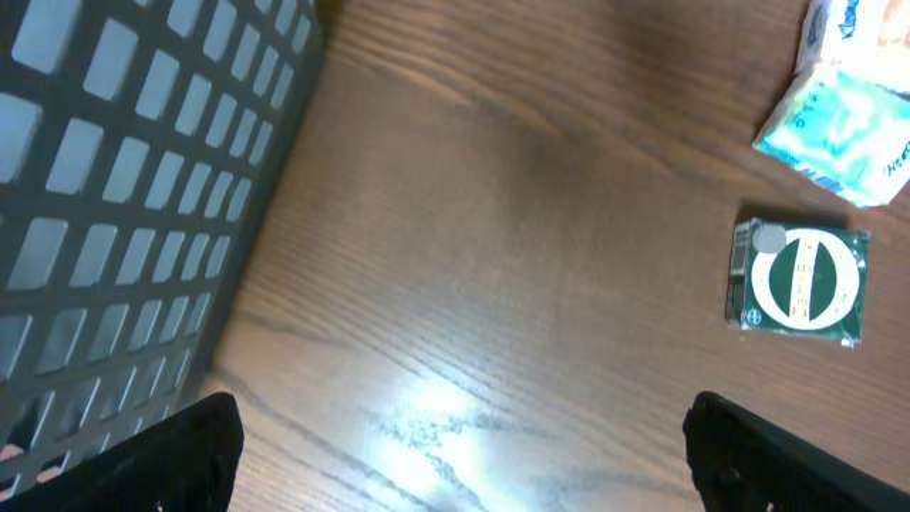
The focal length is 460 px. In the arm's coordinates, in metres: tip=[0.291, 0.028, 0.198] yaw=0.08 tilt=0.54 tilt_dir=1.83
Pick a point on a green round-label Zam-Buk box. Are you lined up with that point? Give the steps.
Green round-label Zam-Buk box: at (798, 263)
Going straight down, the gripper lands at: (489, 333)
Offset right in the picture ~ 0.174 m
Offset up in the picture ~ 0.043 m
Picture right, in the arm's axes = (cos(yaw), sin(yaw)) = (cos(0.08), sin(0.08)) = (0.997, 0.080)
Picture up, in the arm's axes = (-sin(yaw), cos(yaw)) = (-0.080, 0.997)
Move = offset right * picture right + offset up * picture up = 0.174 * (0.997, 0.080) + 0.043 * (-0.080, 0.997) = (0.170, 0.057) m
Goal = tip + move = (0.291, 0.028) + (0.170, 0.057) = (0.461, 0.085) m
Length of the move = sqrt(0.170**2 + 0.057**2) = 0.179 m
Lined up (within 0.02 m)? 0.179 >= 0.02, so no
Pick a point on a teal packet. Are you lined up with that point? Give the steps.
Teal packet: at (835, 132)
Going straight down, the gripper lands at: (489, 333)
Offset right in the picture ~ 0.193 m
Offset up in the picture ~ 0.117 m
Picture right, in the arm's axes = (cos(yaw), sin(yaw)) = (cos(0.08), sin(0.08)) = (0.997, 0.080)
Picture up, in the arm's axes = (-sin(yaw), cos(yaw)) = (-0.080, 0.997)
Move = offset right * picture right + offset up * picture up = 0.193 * (0.997, 0.080) + 0.117 * (-0.080, 0.997) = (0.183, 0.132) m
Goal = tip + move = (0.291, 0.028) + (0.183, 0.132) = (0.474, 0.160) m
Length of the move = sqrt(0.183**2 + 0.132**2) = 0.226 m
Lined up (within 0.02 m)? 0.226 >= 0.02, so no
